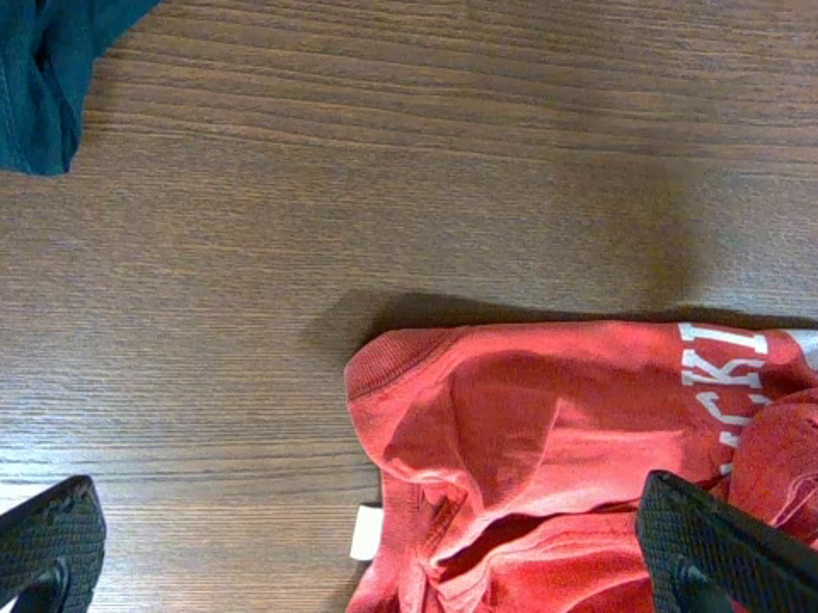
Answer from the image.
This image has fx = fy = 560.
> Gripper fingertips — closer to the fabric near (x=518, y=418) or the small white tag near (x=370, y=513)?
The fabric
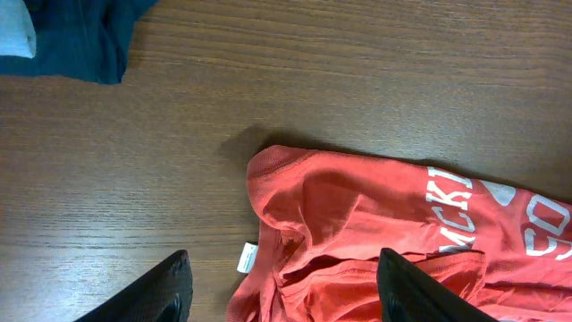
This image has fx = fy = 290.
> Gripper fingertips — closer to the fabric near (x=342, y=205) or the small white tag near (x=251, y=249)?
The fabric
